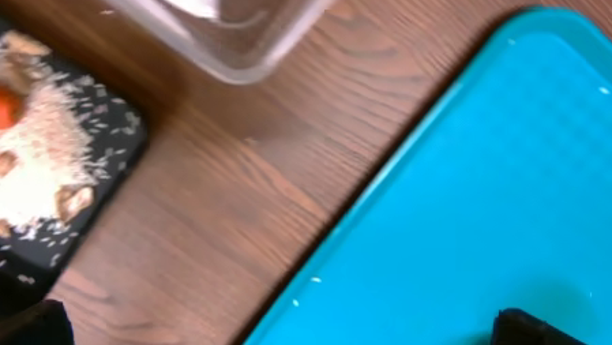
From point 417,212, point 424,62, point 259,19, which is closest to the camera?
point 259,19

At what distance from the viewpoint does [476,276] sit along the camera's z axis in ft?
1.21

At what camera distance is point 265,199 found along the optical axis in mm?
334

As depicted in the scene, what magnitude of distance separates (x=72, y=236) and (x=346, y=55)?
9.49 inches

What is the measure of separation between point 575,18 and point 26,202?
40.7cm

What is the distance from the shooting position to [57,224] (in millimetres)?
316

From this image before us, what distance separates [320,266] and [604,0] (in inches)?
11.07

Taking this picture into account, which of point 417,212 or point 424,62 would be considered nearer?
point 424,62

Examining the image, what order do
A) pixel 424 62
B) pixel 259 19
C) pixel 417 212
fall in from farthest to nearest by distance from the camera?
pixel 417 212, pixel 424 62, pixel 259 19

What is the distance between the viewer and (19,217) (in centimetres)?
31.0

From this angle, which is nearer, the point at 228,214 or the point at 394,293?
the point at 228,214

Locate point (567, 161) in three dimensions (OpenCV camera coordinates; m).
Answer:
(0.200, -0.008, 0.350)

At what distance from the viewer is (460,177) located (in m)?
0.34

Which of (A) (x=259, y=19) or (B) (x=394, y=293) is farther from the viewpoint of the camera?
(B) (x=394, y=293)

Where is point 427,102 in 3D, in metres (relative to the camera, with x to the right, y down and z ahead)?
(0.088, -0.051, 0.328)

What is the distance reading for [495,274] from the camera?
36.9 cm

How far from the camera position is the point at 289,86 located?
314mm

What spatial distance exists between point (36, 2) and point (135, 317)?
0.24m

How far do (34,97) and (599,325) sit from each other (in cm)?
48.3

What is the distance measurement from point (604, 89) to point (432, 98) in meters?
0.13

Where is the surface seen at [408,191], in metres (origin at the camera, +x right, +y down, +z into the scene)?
(0.077, 0.014, 0.341)

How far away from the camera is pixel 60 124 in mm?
296

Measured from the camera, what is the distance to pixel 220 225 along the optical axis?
1.100 ft
